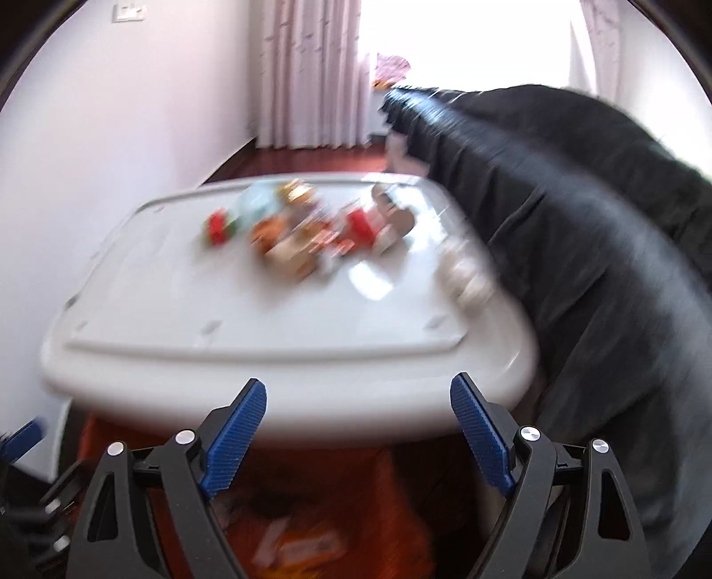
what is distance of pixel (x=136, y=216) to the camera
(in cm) roughly 39.2 centimeters
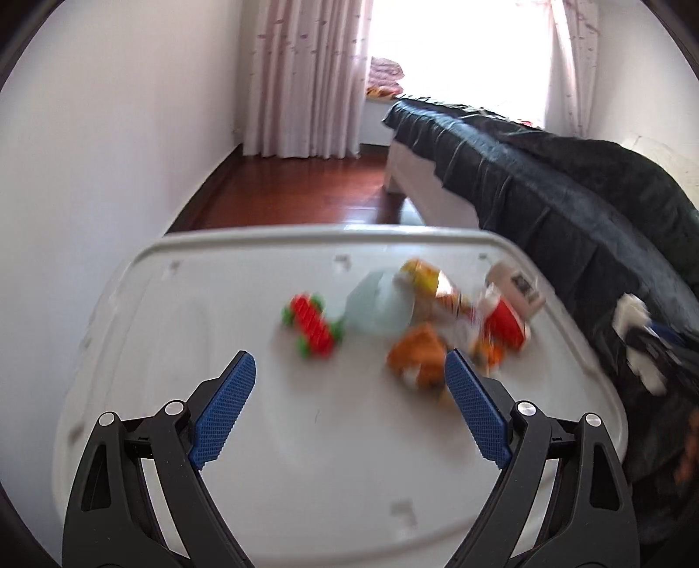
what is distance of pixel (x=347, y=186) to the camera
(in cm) roughly 139.0 centimeters
